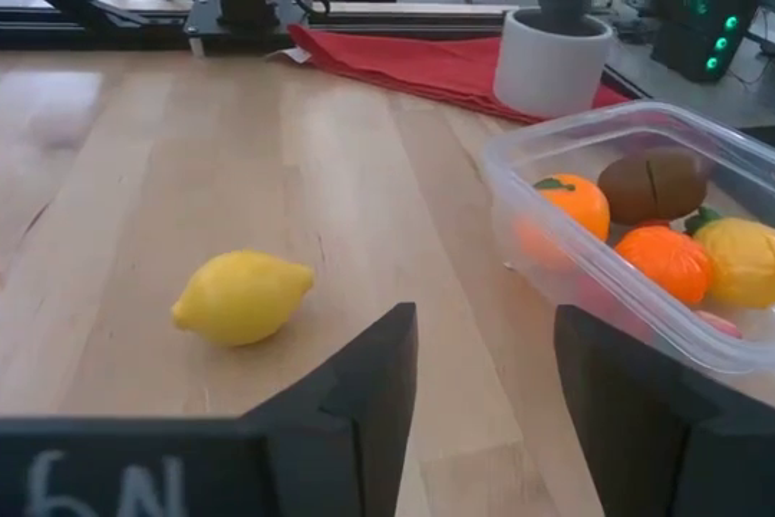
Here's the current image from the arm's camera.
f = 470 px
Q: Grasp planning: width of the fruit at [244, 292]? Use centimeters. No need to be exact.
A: It measures about 5 centimeters.
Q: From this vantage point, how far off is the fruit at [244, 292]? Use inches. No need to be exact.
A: The fruit at [244, 292] sits about 8 inches away.
